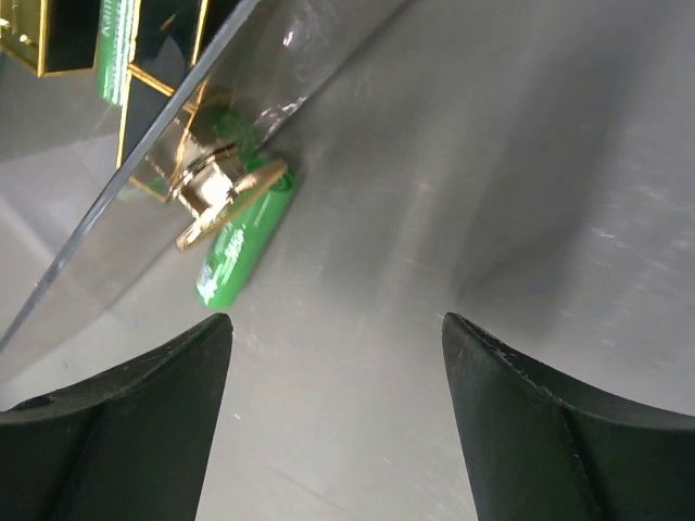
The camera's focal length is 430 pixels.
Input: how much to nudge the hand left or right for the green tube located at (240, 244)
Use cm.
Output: left: 3.7 cm
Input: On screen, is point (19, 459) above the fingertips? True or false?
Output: false
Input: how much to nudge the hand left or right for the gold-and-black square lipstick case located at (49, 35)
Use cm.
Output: left: 9.0 cm
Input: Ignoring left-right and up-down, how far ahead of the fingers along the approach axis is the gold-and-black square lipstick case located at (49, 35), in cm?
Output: roughly 6.1 cm
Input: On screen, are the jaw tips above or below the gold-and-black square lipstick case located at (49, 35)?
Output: below
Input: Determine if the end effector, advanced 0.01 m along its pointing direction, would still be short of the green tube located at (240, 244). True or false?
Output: true
